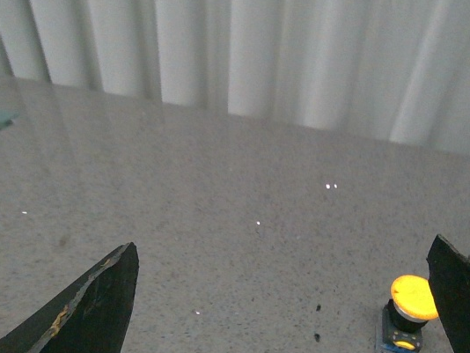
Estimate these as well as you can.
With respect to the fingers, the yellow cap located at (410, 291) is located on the right.
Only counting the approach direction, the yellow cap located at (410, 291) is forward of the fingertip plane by 11.1 centimetres.
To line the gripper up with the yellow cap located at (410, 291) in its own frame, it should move 11.8 centimetres to the right and 14.1 centimetres down.
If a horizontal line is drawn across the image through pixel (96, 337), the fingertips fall above it.
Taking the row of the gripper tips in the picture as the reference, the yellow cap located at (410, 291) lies below it.
